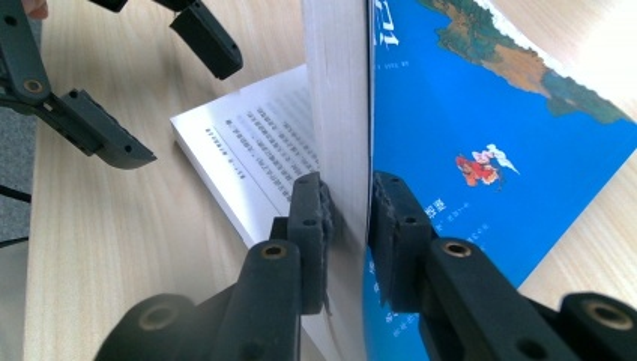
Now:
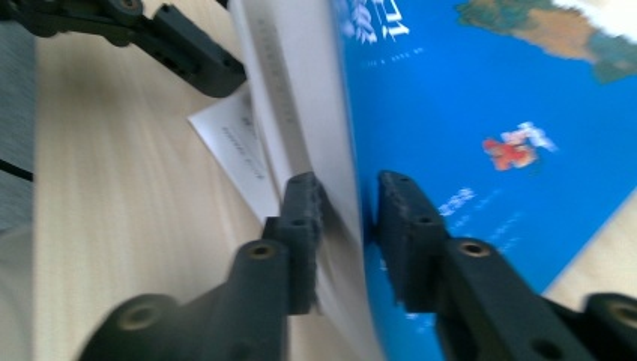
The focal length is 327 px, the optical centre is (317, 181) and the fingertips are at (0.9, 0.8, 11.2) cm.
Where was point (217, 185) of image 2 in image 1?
[196, 196]
